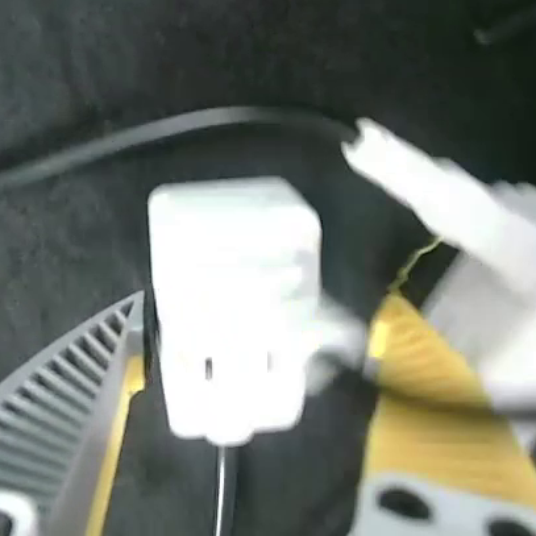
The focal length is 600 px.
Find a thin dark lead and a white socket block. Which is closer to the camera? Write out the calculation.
Thin dark lead: at (223, 489), depth: about 15.2 cm
White socket block: at (235, 291), depth: about 10.3 cm
Compare the depths: 10.3 < 15.2
Closer to the camera: white socket block
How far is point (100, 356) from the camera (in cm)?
10.7
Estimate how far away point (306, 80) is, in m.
0.109
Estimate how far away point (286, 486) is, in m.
0.153
